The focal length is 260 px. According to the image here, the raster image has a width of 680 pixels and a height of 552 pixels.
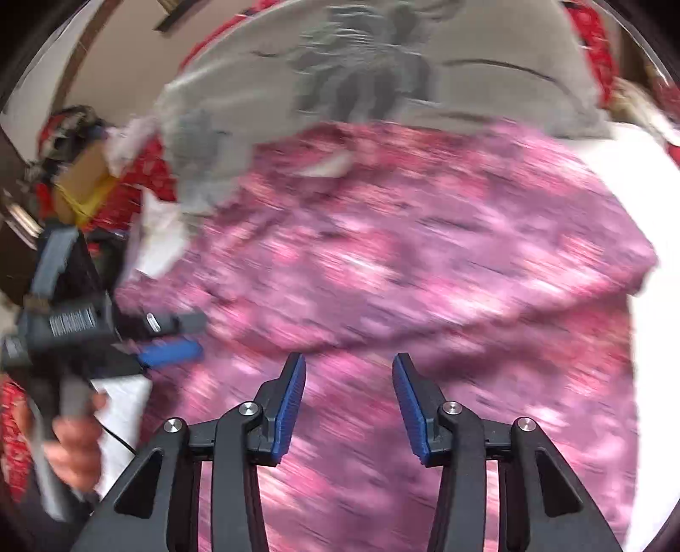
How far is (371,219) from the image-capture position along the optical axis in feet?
0.676

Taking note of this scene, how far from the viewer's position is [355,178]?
230 mm

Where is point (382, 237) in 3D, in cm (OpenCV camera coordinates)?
(2.9, -4.1, 19.3)

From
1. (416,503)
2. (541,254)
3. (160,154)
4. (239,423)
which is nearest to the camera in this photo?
(239,423)

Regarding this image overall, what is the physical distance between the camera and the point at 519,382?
0.125m

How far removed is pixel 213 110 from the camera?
0.786 ft

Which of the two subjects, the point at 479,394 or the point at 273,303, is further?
the point at 273,303

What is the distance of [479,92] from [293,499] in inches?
14.62

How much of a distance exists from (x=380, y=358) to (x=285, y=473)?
0.102 m

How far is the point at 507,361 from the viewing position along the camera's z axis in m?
0.130

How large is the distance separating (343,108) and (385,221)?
134 mm

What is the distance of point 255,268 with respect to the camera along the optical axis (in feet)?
0.766

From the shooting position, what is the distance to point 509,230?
153 millimetres

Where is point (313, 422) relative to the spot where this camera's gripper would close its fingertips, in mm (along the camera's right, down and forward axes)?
(-21, 47, 21)

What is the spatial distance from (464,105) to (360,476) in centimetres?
31.8

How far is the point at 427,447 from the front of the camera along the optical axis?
63mm

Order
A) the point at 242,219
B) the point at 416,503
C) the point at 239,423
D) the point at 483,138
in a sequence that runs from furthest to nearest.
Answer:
the point at 242,219 → the point at 483,138 → the point at 416,503 → the point at 239,423

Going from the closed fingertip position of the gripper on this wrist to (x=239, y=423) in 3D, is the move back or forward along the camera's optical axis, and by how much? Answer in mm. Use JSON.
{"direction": "back", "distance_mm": 61}

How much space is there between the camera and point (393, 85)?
191 mm

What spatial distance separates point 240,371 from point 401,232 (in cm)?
16.3

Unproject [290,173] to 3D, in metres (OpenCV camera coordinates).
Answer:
(-0.057, -0.124, 0.253)

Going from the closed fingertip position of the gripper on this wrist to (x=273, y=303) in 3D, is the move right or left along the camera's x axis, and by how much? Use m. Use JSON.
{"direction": "left", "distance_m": 0.057}

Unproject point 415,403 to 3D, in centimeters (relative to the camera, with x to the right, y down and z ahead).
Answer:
(2.4, 3.8, 8.0)

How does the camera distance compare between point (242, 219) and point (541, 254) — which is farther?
point (242, 219)

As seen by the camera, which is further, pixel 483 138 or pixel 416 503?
pixel 483 138

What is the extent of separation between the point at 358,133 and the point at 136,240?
0.661 metres

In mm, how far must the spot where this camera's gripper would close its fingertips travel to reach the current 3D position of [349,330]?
42
